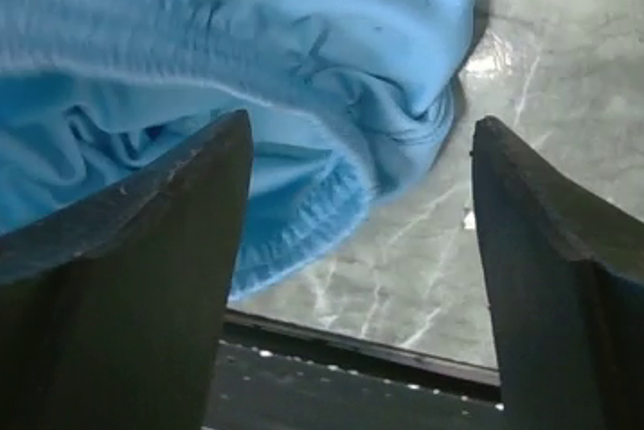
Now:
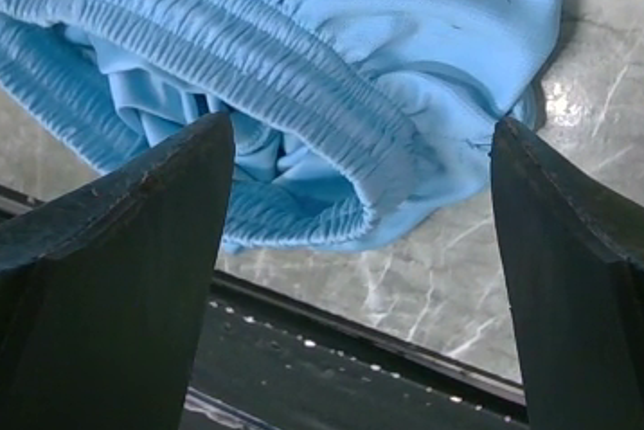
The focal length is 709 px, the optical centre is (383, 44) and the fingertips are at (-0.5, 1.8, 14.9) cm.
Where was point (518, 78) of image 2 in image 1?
[439, 74]
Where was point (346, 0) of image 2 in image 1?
[275, 9]
